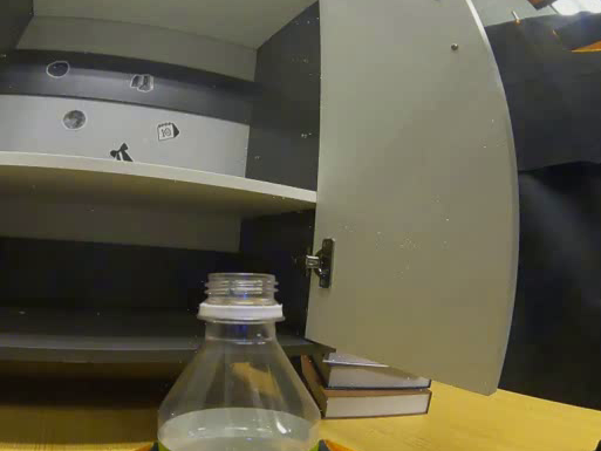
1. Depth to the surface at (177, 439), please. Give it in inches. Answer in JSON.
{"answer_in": 3.6}
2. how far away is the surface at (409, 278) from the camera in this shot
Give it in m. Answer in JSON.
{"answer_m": 0.315}
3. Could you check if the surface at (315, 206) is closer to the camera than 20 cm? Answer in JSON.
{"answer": false}
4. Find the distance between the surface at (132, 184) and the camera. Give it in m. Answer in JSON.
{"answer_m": 0.363}
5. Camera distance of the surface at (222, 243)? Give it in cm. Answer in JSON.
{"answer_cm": 62.8}
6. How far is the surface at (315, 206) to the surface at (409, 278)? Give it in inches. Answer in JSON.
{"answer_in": 6.8}
